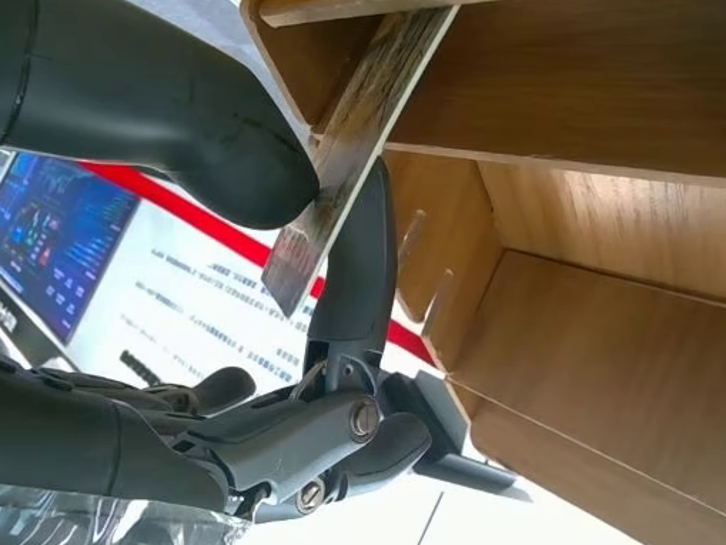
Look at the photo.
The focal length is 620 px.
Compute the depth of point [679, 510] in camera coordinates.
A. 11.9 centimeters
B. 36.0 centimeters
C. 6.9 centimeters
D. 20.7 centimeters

D

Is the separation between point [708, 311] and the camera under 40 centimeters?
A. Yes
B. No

A

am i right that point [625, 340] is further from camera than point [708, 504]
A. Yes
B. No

A

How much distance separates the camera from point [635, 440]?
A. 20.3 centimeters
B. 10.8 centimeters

A

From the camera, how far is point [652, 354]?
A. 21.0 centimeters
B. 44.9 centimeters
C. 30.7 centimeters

A

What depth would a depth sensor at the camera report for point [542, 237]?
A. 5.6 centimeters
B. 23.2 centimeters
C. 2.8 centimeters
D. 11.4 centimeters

B

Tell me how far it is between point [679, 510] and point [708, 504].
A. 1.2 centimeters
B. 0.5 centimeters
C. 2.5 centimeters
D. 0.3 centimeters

C

